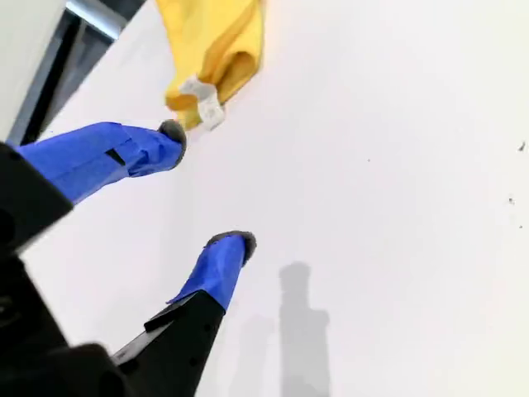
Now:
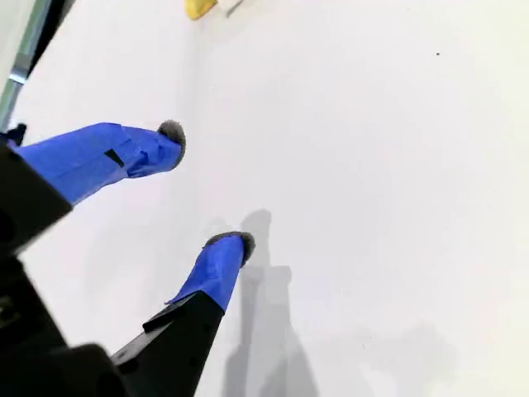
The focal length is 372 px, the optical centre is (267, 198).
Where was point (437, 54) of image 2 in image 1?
[368, 161]
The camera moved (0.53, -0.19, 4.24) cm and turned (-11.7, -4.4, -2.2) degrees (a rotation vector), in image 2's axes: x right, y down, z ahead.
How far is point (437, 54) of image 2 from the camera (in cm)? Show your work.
Match in image 1: (368, 161)
Lens distortion: small
Corrected for the turn = (368, 161) rotated by (11.7, 4.4, 2.2) degrees = (407, 84)
Disparity in x = 407 - 437 = -30 px
Pixels from centre = 407 - 267 = 140 px
Depth = (focal length × move right - pixels from centre × move ahead) / disparity = (372 × 0.53 - 140 × 4.24) / (-30) = (197.16 - 593.6) / (-30) = -396.44 / (-30) = 13.2 cm
